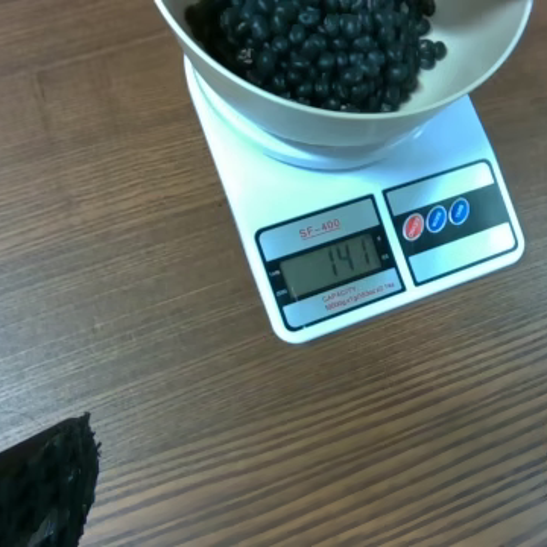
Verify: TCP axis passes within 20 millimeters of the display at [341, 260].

Nope

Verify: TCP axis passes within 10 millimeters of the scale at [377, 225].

Nope

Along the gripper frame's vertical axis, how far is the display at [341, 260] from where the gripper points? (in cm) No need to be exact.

Down by 4 centimeters

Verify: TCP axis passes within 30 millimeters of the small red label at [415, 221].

Nope

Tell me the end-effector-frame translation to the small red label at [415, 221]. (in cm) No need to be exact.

Right by 4 centimeters, down by 2 centimeters, forward by 19 centimeters

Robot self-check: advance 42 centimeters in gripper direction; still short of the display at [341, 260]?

Nope

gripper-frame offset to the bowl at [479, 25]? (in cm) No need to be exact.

Right by 7 centimeters, up by 8 centimeters, forward by 20 centimeters

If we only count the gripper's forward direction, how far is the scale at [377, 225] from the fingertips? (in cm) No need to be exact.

About 18 centimeters

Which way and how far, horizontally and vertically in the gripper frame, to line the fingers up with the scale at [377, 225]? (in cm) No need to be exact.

Right by 2 centimeters, down by 2 centimeters

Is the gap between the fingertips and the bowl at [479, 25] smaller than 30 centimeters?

Yep

